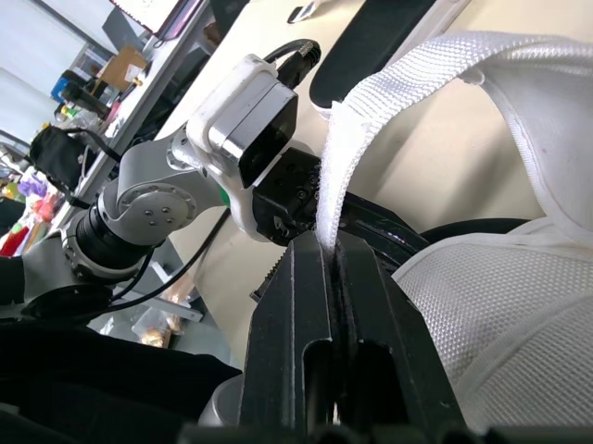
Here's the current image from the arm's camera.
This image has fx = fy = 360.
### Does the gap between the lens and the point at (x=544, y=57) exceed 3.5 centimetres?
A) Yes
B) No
A

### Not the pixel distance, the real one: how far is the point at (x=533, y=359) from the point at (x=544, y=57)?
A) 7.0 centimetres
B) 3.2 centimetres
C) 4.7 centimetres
A

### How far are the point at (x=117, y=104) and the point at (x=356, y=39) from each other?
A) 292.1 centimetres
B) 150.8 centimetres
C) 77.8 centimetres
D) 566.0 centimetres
B

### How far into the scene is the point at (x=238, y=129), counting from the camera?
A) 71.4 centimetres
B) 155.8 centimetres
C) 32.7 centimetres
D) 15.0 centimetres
D

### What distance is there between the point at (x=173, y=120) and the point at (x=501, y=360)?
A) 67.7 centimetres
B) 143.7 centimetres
A

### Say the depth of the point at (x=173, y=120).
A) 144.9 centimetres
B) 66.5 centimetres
B

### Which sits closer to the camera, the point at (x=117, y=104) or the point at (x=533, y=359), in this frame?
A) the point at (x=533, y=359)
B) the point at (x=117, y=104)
A

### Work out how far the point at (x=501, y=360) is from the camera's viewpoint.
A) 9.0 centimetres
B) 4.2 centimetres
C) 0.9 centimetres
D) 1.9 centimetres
A

